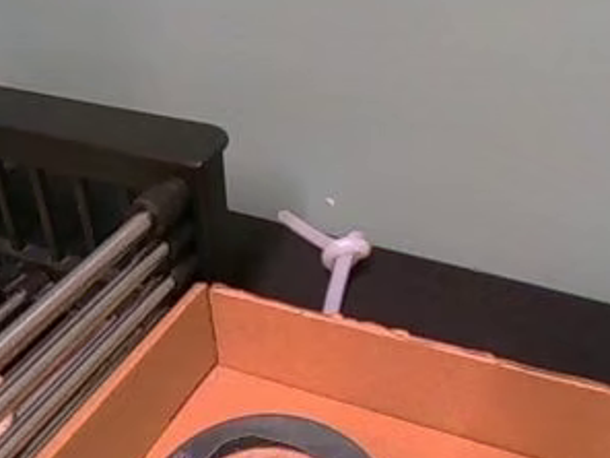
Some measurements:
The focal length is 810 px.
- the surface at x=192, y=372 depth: 31.0 cm.
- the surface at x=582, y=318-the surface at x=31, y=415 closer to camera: The surface at x=31, y=415.
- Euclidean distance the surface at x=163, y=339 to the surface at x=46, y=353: 4.8 cm.
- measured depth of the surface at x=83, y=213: 33.6 cm.
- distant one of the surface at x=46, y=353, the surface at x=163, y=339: The surface at x=163, y=339.
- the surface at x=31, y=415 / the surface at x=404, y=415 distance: 13.0 cm.
